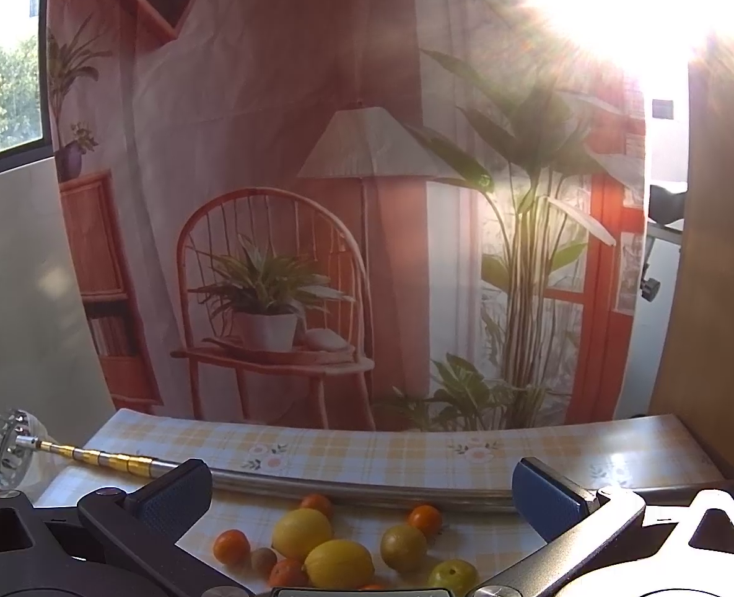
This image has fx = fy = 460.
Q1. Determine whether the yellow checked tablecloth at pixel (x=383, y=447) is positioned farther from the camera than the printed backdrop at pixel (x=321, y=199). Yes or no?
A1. no

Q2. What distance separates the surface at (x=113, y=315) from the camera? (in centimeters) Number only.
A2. 99.7

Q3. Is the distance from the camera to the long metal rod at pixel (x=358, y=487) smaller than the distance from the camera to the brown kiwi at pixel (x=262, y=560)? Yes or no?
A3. no

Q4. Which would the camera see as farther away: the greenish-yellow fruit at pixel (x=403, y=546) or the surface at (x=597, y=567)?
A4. greenish-yellow fruit at pixel (x=403, y=546)

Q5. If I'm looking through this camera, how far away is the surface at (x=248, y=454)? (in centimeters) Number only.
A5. 59.6

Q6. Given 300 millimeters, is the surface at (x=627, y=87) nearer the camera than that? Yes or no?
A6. no

